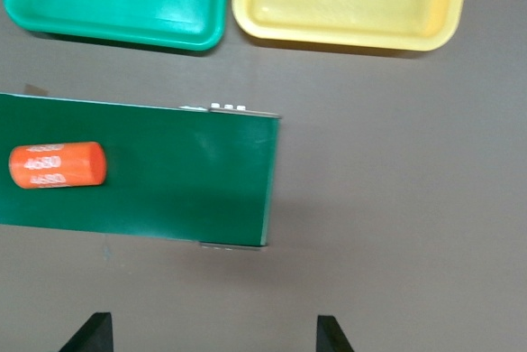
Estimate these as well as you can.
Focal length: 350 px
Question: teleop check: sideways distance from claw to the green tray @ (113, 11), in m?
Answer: 0.140 m to the left

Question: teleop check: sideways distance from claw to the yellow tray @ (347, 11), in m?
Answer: 0.143 m to the right

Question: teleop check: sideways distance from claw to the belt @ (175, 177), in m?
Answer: 0.062 m to the left

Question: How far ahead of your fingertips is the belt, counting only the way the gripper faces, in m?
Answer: 0.240 m

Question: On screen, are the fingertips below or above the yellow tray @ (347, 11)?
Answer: below

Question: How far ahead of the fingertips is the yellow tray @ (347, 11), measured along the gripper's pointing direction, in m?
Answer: 0.289 m

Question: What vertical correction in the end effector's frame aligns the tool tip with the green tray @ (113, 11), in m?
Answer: 0.252 m up

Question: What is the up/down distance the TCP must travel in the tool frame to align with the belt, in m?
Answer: 0.054 m up

